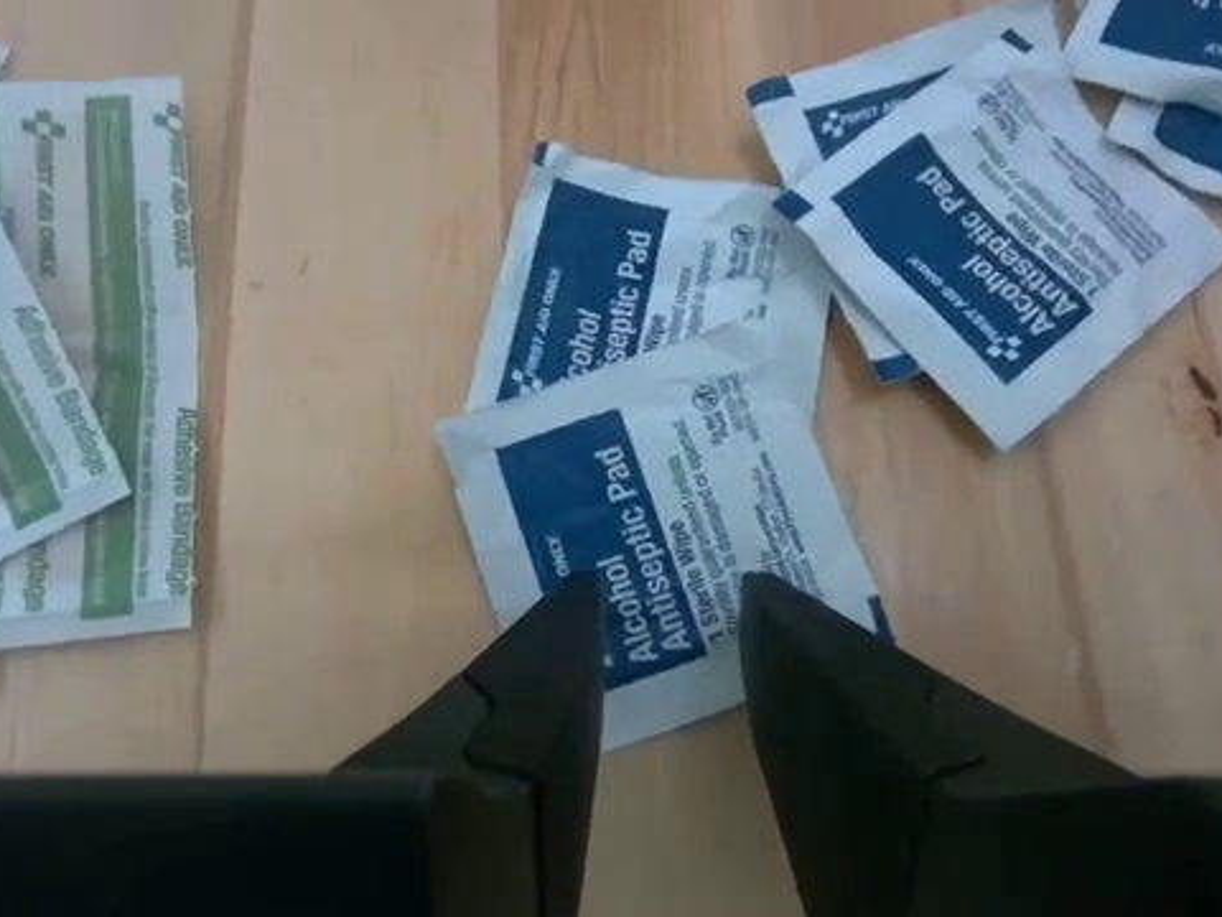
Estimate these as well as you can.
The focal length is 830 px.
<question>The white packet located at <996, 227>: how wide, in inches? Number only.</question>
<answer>2.0</answer>
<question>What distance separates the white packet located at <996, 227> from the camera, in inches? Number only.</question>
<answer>4.9</answer>
